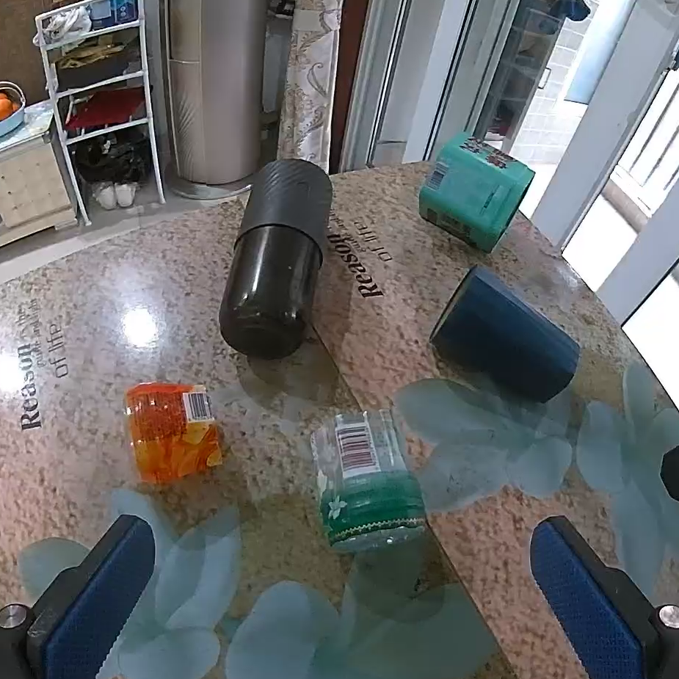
the black cylinder seen at <279, 249> width estimate:
2.7 inches.
further back: the black cylinder seen at <279, 249> or the teal tin:
The teal tin.
